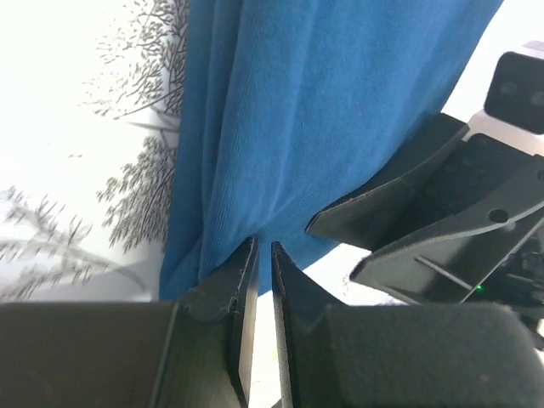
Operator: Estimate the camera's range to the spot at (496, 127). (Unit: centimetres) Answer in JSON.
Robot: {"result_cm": 21}
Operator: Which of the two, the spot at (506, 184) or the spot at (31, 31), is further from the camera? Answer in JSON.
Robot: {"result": "spot at (506, 184)"}
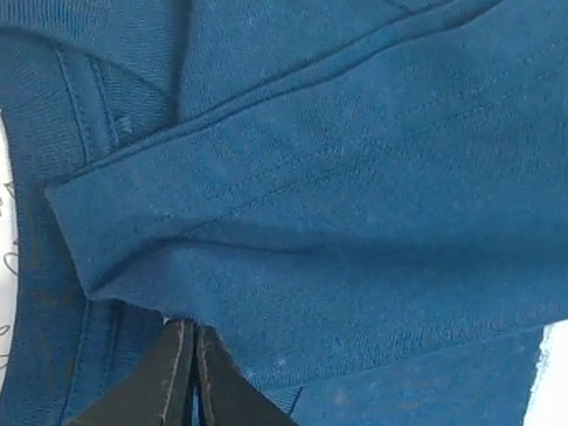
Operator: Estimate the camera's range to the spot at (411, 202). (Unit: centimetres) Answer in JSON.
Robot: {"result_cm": 18}
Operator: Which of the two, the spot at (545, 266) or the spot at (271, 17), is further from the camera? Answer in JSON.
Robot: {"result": "spot at (545, 266)"}
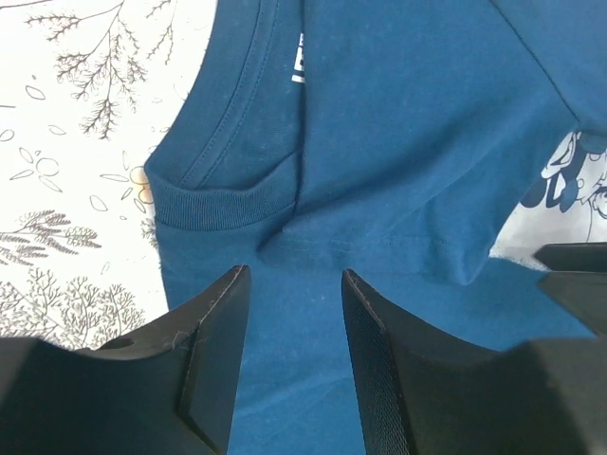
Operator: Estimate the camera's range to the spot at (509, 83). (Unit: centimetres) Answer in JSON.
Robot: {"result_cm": 22}
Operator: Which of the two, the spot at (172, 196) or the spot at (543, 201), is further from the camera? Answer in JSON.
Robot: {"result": "spot at (543, 201)"}
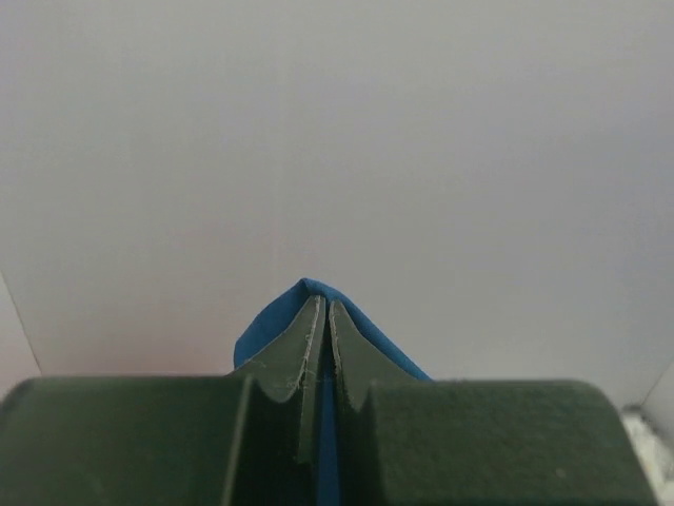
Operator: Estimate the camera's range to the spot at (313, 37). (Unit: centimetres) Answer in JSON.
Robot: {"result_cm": 47}
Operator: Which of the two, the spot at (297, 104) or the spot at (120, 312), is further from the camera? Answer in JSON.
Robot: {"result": "spot at (120, 312)"}
